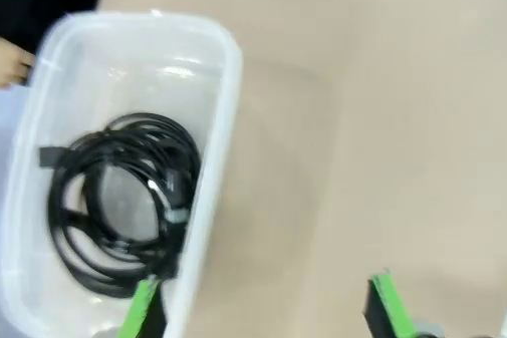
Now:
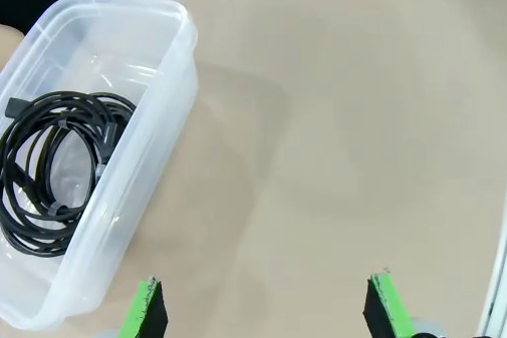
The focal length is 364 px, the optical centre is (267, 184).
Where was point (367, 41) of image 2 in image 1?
[403, 14]
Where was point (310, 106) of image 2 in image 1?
[357, 96]
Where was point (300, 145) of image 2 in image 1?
[353, 140]
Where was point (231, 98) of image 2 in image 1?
[274, 96]
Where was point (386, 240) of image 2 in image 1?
[439, 222]
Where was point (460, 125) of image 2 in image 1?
[498, 100]
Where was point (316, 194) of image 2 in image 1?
[375, 187]
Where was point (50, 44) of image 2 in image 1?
[63, 74]
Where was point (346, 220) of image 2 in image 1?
[404, 208]
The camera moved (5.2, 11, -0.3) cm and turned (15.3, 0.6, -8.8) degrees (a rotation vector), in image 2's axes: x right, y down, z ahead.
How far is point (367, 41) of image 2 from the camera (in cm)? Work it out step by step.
Same point in image 1: (403, 14)
Lens distortion: too large to triangulate
Depth ≈ 41.9 cm
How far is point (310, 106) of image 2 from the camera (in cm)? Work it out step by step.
Same point in image 1: (357, 96)
Lens distortion: small
Without the rotation = (357, 96) rotated by (-15.3, -0.6, 8.8) degrees = (356, 209)
Shift in y = 209 − 106 = 103 px
Pixels from centre = 209 − 184 = 25 px
Depth = (focal length × move down − pixels from centre × move ahead) ÷ shift = (364 × 11 − 25 × (-0.3)) ÷ 103 = (4004 − (-7.5)) ÷ 103 = 4011.5 ÷ 103 = 38.9 cm
